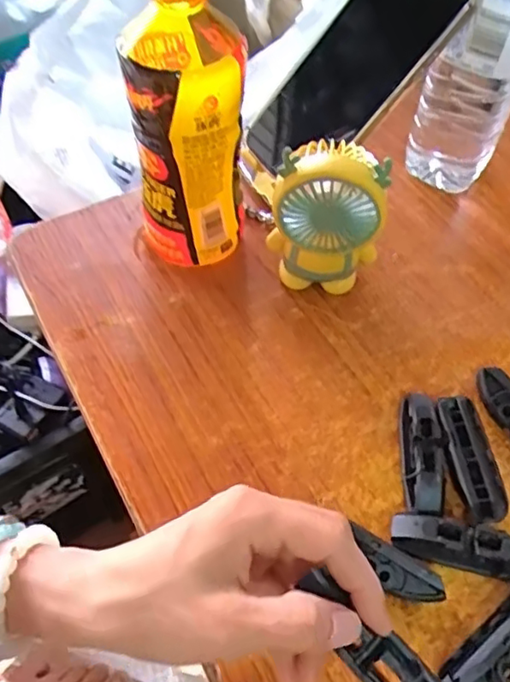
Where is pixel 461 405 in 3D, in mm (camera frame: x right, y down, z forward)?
(121, 38, 349)

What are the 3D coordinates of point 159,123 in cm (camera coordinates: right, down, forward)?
(-5.4, -12.2, 33.0)

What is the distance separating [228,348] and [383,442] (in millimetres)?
114

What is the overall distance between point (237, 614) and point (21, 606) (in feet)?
0.29

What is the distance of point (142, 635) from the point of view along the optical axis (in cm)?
22.1

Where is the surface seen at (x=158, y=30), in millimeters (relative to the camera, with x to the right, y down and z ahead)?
(-55, -177, 334)

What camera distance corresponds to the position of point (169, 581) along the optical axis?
0.733 feet

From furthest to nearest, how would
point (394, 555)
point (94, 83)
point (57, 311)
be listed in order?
point (94, 83), point (57, 311), point (394, 555)

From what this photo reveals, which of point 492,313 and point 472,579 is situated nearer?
point 472,579

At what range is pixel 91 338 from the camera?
0.39m

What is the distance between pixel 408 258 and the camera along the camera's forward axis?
1.433 ft

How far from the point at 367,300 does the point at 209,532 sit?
227 mm

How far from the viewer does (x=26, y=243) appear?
43.5cm

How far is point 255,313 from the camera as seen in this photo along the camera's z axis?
1.327 feet

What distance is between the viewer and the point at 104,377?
1.224ft

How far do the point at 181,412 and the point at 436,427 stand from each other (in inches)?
5.86

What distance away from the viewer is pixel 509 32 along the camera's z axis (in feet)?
1.22

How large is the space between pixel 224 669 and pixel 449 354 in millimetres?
230

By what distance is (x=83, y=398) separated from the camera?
1.209 feet

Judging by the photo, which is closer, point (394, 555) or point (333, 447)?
point (394, 555)

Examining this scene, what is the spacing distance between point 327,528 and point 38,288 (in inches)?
10.67

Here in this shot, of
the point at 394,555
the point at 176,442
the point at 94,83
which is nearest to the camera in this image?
the point at 394,555

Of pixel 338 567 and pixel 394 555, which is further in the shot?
pixel 394 555
